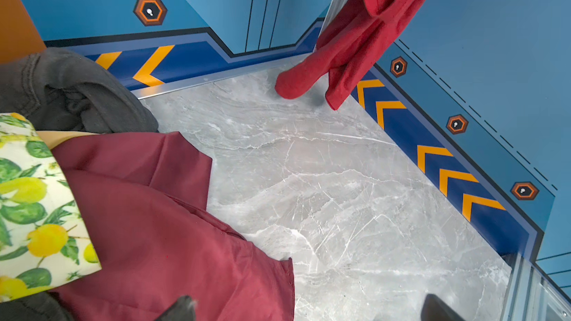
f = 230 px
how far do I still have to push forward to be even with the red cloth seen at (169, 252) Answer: 0.13 m
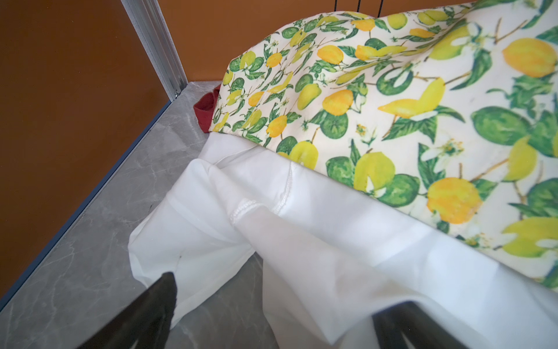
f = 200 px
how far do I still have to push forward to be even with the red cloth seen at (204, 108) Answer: 0.24 m
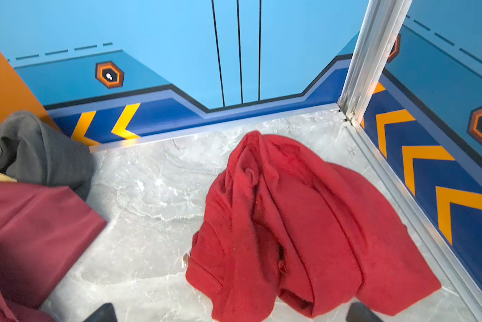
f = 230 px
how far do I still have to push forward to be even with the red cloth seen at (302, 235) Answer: 0.13 m
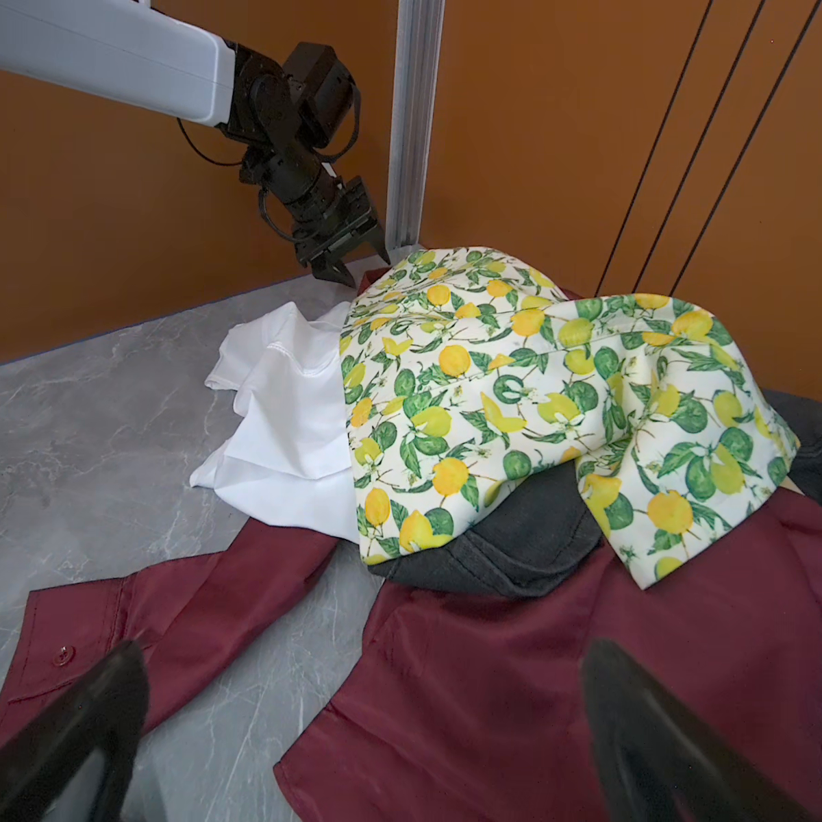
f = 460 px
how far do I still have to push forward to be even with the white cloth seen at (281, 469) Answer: 0.22 m
